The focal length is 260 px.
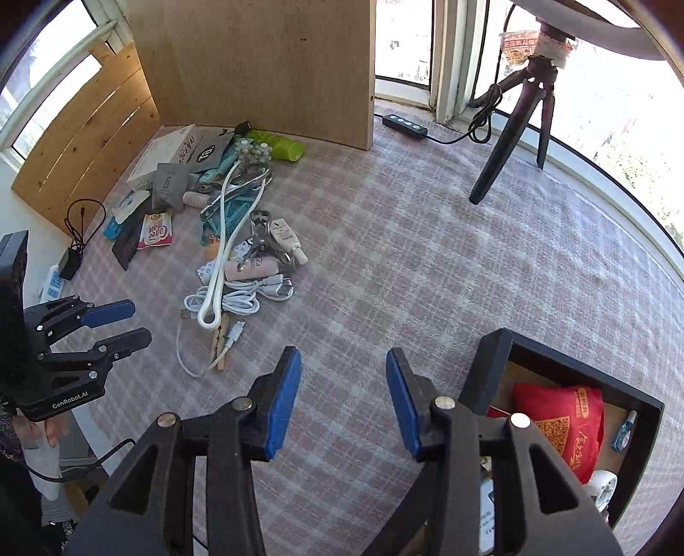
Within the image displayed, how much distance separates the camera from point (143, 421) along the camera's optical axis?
0.23 meters

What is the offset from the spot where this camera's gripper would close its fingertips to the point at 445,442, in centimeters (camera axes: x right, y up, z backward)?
(2.8, -0.8, 6.9)

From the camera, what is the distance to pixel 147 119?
1.357 ft

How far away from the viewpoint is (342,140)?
12.30 inches

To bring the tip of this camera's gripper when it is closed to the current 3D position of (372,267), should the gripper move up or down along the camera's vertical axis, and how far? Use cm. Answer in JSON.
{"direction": "up", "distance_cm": 5.3}

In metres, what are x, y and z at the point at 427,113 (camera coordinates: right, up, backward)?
(0.130, 0.261, -0.325)

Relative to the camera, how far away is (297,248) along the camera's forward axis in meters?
0.26

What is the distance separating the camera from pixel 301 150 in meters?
0.31

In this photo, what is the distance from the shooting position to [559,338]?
0.665 feet

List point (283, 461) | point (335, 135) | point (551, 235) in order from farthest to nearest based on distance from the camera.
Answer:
point (335, 135) > point (551, 235) > point (283, 461)

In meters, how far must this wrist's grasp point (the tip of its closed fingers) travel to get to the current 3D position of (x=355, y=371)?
0.11

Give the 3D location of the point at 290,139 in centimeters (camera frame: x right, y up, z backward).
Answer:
(-7.0, 19.5, -31.0)

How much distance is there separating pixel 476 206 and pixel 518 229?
0.06 metres

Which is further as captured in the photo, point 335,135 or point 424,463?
point 335,135

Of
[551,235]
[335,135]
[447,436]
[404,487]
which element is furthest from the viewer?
[335,135]

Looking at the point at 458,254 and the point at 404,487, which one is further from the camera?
the point at 458,254

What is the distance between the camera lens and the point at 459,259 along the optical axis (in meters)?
0.25

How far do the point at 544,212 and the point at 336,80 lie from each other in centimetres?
29.9

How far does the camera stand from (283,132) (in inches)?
13.58

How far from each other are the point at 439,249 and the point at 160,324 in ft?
1.11

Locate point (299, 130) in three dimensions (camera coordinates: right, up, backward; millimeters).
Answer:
(-63, 222, -329)

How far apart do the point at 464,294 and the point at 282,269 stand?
18.0 centimetres

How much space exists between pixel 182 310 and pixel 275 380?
20.3 centimetres

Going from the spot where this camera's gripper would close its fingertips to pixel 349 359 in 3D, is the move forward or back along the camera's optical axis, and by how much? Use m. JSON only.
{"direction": "forward", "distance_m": 0.102}

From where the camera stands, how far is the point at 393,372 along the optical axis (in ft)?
0.33

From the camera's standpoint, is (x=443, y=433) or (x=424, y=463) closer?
(x=443, y=433)

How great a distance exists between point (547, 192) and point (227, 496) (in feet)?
1.35
